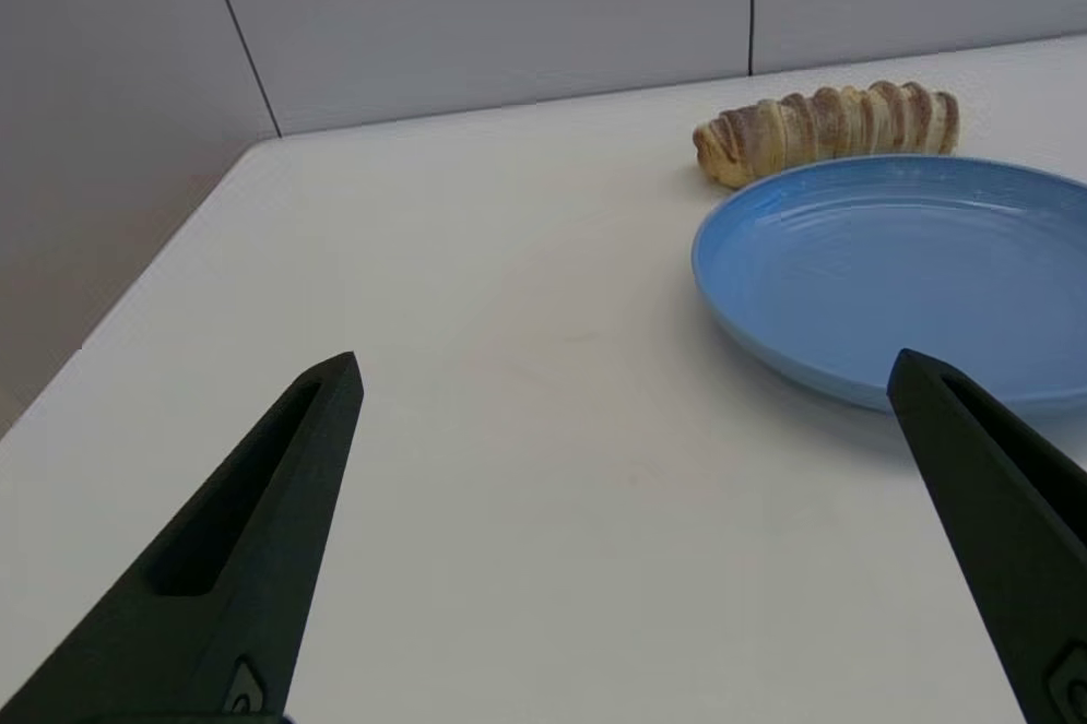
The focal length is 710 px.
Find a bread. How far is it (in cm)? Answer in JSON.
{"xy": [768, 138], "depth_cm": 40.1}
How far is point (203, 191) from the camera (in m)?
0.628
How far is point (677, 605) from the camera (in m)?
0.223
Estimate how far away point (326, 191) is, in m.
0.510
